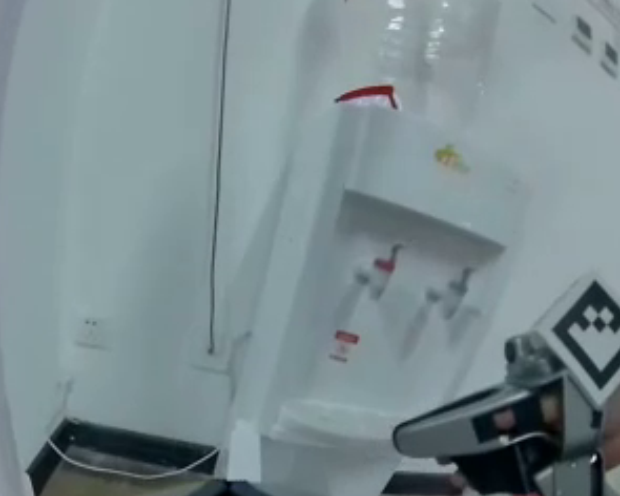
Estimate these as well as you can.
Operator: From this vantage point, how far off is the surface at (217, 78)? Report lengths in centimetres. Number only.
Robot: 57.9
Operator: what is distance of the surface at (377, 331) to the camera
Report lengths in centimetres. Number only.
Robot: 44.7
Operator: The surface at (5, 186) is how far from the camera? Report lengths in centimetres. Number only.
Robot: 34.8
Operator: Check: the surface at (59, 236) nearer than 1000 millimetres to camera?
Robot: Yes.
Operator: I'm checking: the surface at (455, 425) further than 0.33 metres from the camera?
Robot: No.
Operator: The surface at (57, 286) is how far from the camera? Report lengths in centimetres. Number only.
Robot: 53.0
